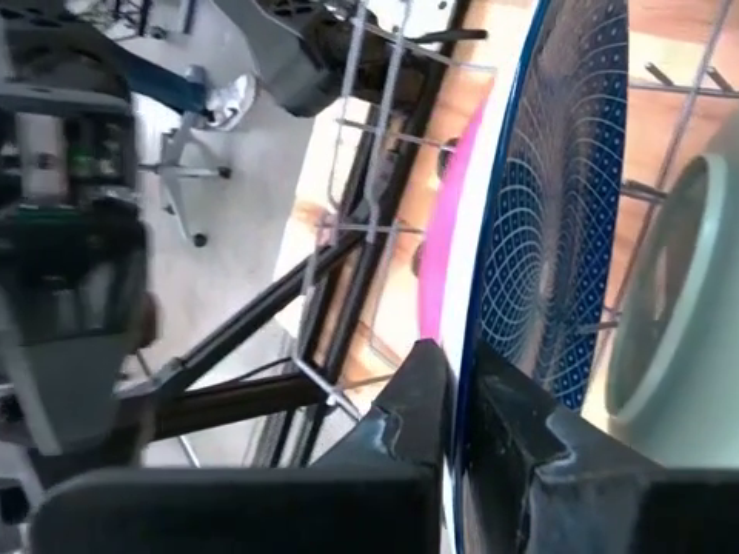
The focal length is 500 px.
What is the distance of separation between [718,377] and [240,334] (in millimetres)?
418

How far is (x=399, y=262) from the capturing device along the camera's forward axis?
542 mm

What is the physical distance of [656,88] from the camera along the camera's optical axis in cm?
33.2

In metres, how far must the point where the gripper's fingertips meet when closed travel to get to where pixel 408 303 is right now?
0.424

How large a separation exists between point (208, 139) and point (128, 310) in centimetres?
249.4

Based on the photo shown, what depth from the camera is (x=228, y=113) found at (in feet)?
7.320

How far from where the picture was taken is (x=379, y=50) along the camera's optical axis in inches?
16.58

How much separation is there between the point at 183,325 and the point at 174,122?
105.8cm

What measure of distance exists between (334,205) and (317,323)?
0.151m

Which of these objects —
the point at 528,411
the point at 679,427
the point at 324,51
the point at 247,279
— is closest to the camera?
the point at 528,411

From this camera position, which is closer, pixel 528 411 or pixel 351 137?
pixel 528 411

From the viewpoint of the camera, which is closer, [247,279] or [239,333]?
[239,333]

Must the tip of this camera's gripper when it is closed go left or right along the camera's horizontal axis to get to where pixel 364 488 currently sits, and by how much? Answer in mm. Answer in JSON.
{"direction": "left", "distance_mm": 19}

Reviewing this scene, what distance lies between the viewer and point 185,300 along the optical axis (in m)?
2.744

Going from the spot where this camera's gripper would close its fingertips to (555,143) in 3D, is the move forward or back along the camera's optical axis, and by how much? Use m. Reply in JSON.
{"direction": "forward", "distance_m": 0.028}

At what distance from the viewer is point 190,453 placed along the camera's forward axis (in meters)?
2.815

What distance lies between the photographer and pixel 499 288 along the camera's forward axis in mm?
121

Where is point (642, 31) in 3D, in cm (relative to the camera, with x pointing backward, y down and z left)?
(-34.1, -17.6, -19.5)

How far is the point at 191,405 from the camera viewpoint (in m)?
0.506

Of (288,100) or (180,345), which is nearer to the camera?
(288,100)

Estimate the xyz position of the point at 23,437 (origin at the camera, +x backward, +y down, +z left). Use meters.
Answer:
(-0.194, 0.060, 0.128)

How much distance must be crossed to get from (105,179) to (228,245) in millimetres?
2236

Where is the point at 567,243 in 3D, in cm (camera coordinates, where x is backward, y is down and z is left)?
(-16.2, -1.1, -6.6)

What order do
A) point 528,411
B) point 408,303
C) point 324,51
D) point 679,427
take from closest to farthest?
point 528,411
point 679,427
point 324,51
point 408,303

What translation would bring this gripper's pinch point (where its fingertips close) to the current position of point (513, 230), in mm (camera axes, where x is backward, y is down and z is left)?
(-12, -30, -17)

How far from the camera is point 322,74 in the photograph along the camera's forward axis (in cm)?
39.6

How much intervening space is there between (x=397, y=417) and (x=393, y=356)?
1.609ft
